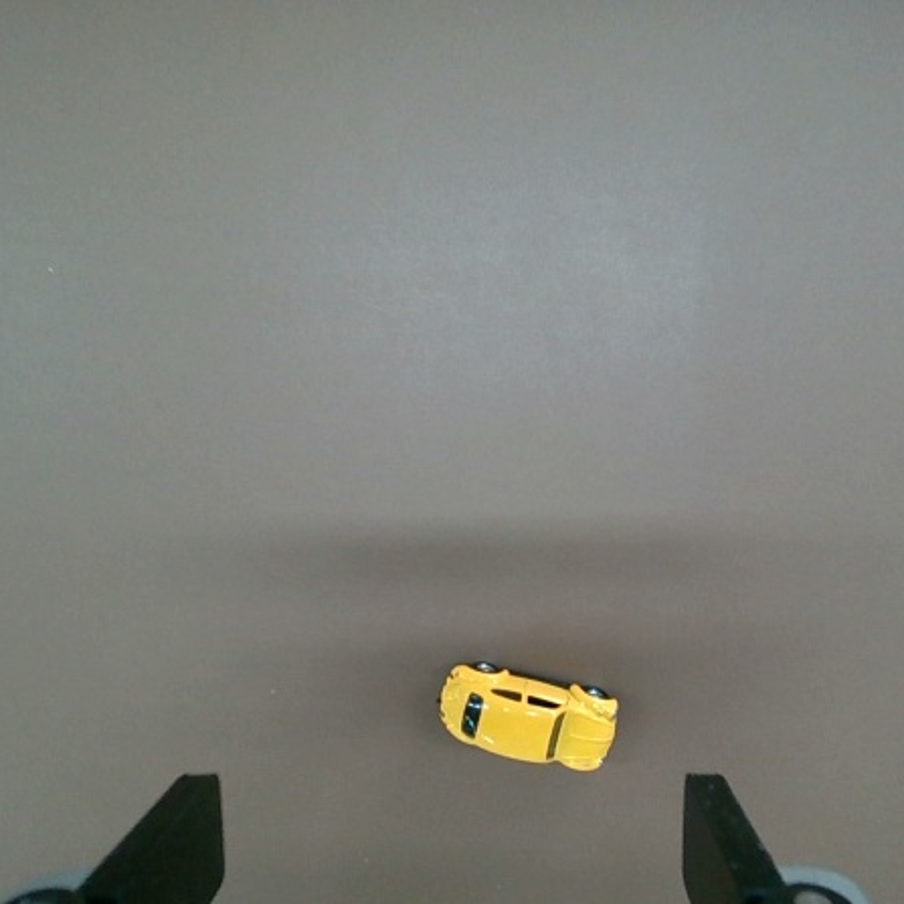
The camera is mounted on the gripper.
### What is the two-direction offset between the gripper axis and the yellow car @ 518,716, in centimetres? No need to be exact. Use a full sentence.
In the gripper's own frame, pointing the fingers straight at the yellow car @ 518,716 calls for a shift of 2 cm to the right and 9 cm down.

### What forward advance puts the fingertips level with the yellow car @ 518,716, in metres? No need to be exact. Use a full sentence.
The forward offset of the yellow car @ 518,716 from the gripper's fingertips along the tool axis is 0.28 m.

